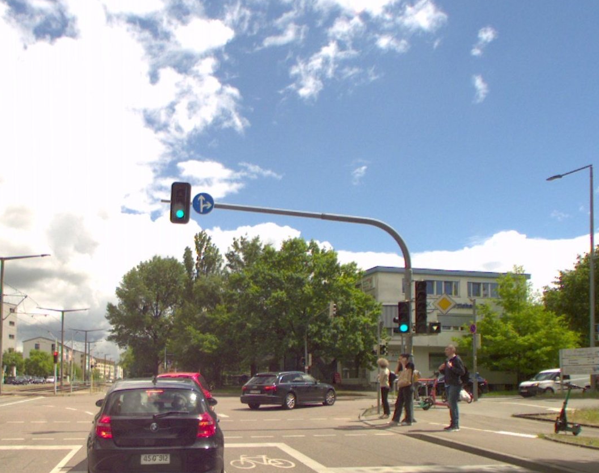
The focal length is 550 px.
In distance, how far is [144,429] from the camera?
227 inches

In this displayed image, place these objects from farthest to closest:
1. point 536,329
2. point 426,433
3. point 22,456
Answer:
point 536,329 > point 426,433 > point 22,456

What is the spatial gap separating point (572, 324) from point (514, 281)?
22.6 m

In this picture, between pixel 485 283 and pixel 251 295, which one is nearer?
pixel 251 295

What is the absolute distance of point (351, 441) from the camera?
1121cm

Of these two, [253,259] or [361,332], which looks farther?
[253,259]

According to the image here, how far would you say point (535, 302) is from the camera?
49.4m

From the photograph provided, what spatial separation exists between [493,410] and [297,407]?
6591 mm

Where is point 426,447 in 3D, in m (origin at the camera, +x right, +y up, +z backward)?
(2.31, -3.85, -10.61)

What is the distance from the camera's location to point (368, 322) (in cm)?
4389

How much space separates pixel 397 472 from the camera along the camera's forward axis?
8011 millimetres

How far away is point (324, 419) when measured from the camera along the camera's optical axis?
15863mm

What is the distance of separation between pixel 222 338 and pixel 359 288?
12.3 meters

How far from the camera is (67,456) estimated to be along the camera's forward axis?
8397 millimetres

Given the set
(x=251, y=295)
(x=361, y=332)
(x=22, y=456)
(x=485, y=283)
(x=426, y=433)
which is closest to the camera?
(x=22, y=456)

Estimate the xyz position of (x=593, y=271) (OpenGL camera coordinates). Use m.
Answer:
(12.99, -2.02, -30.38)

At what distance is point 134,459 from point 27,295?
33766 mm

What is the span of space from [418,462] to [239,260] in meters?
49.4

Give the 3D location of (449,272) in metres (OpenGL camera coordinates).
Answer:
(12.24, -3.50, -53.56)

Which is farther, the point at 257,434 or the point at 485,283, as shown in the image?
the point at 485,283

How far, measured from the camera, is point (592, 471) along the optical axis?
792 centimetres

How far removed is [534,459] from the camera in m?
8.85

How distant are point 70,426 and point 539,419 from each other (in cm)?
1481
